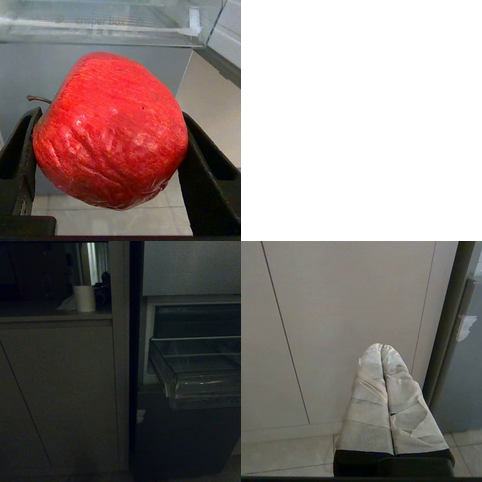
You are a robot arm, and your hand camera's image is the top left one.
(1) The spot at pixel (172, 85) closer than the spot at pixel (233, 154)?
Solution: Yes.
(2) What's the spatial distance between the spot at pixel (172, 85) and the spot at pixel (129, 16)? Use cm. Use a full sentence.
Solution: The real-world distance between the spot at pixel (172, 85) and the spot at pixel (129, 16) is approximately 28.9 cm.
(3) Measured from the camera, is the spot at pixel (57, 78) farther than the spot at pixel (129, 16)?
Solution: Yes.
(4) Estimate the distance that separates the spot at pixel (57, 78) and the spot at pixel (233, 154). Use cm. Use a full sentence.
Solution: The straight-line distance between the spot at pixel (57, 78) and the spot at pixel (233, 154) is 99.6 cm.
